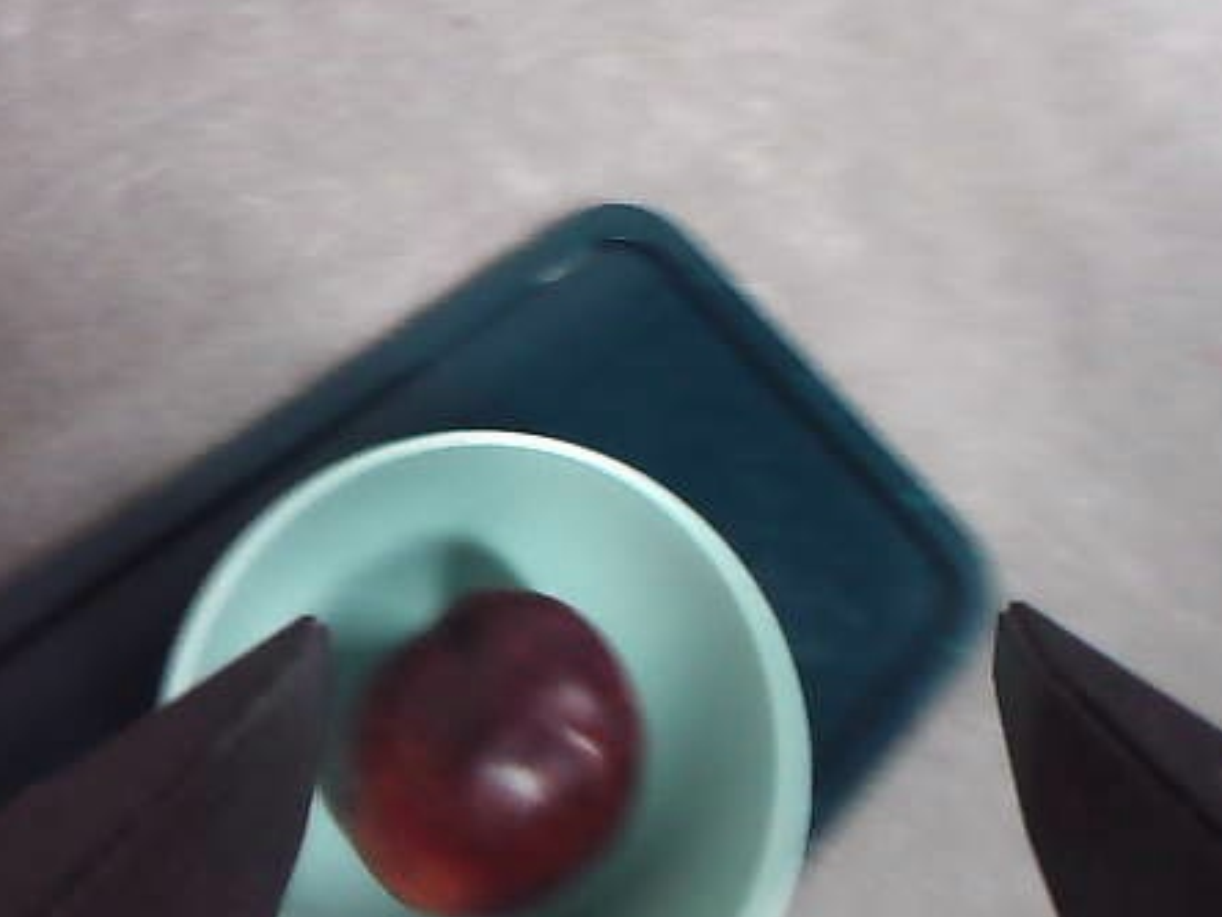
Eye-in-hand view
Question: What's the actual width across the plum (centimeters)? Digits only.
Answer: 6.4

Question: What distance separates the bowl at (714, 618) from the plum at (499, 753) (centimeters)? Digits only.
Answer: 5.5

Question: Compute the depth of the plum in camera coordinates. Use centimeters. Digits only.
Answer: 25.1

